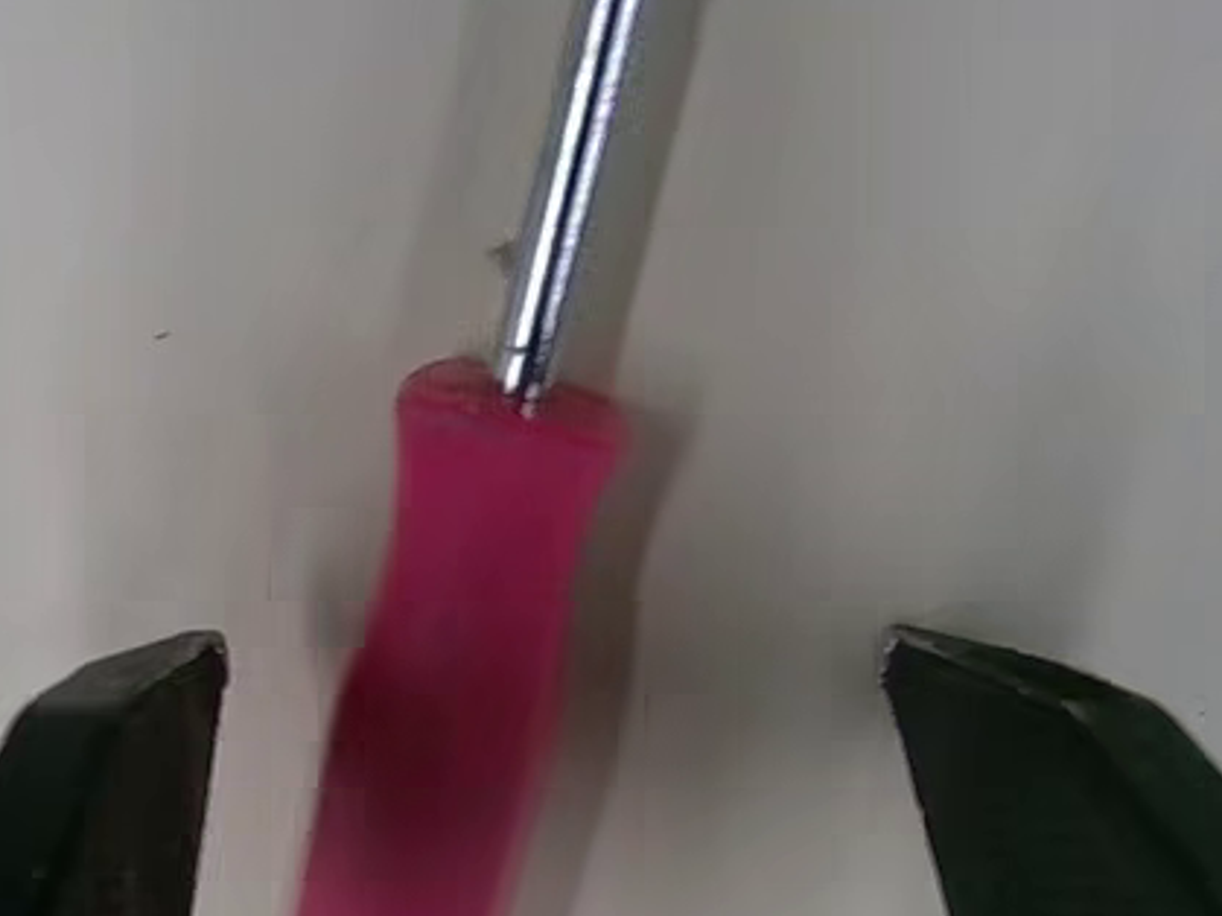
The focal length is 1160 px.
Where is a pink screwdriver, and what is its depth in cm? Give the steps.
Location: (441, 736)
Edges: (397, 504), (580, 542)
Span in the image = √((580 − 397)² + (542 − 504)²) = 187 px
True span ≈ 1.5 cm
Depth = focal length × true span ÷ span in the image = 1160 × 1.5 ÷ 187 = 9.3 cm
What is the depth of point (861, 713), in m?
0.101
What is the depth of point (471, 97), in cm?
8.9
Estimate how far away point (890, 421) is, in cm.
9.2
